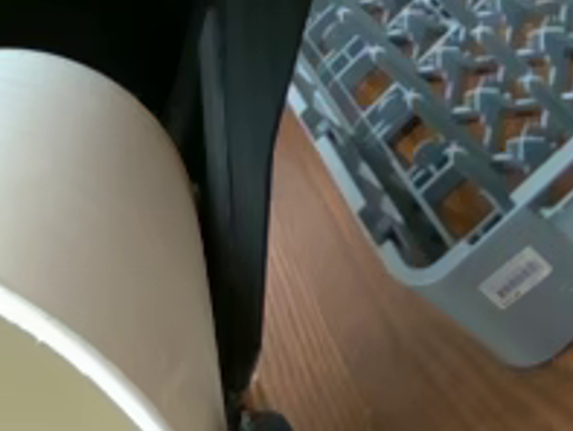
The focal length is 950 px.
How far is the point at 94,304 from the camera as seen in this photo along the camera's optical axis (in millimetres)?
76

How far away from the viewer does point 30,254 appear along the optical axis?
0.244 feet

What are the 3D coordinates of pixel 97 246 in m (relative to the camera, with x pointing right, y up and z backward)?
(-0.017, -0.003, -0.086)

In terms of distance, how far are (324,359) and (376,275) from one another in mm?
64

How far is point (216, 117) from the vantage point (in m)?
0.14

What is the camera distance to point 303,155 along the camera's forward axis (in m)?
0.73

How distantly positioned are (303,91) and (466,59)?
0.11 meters

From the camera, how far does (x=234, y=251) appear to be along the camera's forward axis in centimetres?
13.5

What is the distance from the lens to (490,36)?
61.6 centimetres

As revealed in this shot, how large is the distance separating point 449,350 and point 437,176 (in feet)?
0.35

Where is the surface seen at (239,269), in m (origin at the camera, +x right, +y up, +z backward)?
(-0.007, -0.007, -0.135)

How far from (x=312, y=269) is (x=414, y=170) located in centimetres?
11.0

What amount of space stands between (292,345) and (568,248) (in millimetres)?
236

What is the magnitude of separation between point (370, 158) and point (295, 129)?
0.538 ft

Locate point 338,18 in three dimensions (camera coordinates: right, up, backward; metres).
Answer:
(0.039, 0.151, -0.716)

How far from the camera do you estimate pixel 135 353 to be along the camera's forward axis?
0.08m

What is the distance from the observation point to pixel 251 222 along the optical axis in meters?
0.14

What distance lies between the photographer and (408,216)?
0.57 m
